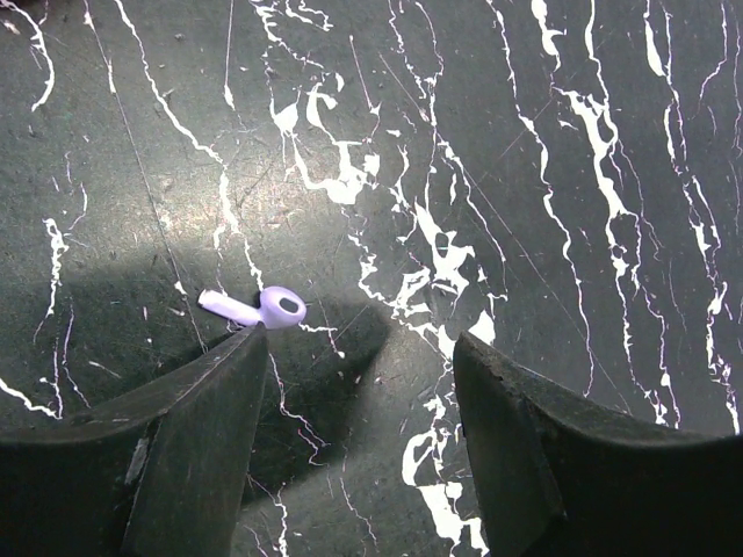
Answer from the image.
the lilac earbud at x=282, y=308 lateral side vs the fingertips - left
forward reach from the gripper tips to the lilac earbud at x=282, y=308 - 0.9 centimetres
